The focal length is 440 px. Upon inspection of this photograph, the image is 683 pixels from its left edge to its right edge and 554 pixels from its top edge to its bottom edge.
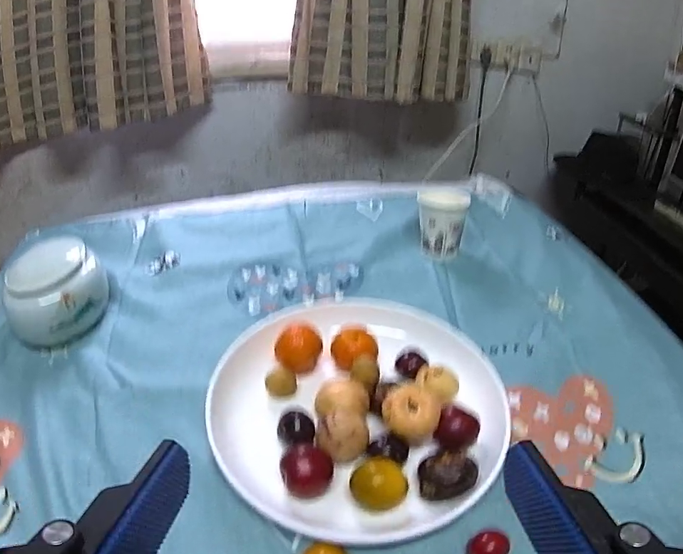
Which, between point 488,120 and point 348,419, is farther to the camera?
point 488,120

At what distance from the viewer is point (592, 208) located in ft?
3.846

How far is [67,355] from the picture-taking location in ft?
1.338

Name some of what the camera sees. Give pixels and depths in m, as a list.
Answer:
- paper cup (443, 223): 0.557 m
- mixed fruits (356, 414): 0.328 m
- white plate (239, 435): 0.335 m
- white jar (55, 293): 0.394 m
- red fruit (488, 549): 0.249 m

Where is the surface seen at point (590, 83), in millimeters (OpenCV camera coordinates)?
(830, -678, 1206)

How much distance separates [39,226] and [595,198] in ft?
5.423

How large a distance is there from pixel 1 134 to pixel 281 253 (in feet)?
2.934

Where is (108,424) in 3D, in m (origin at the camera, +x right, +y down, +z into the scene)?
(-0.213, 0.129, 0.341)

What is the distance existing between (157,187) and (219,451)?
977mm

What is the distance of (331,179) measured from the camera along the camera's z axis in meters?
1.244

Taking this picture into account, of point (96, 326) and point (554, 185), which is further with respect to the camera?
point (554, 185)

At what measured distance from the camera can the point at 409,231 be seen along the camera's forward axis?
633mm

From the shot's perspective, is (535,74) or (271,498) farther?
(535,74)

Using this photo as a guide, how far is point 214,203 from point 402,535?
23.10 inches

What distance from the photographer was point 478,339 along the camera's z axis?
462 millimetres

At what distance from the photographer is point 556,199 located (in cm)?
142.4

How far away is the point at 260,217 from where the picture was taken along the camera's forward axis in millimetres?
653

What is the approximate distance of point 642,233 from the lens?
0.997 meters
